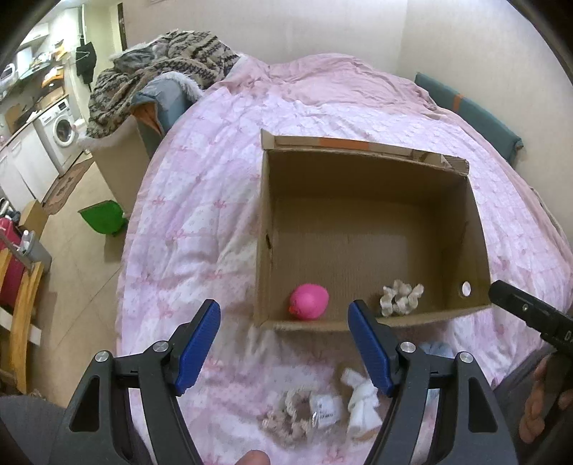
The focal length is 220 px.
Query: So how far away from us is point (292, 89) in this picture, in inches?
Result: 35.2 in.
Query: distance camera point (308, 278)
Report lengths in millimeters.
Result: 286 mm.
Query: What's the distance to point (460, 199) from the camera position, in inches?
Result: 9.5 in.
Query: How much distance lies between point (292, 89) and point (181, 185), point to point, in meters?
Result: 0.881 m.
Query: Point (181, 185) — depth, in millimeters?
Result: 348 mm.
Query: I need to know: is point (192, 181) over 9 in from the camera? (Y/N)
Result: Y.
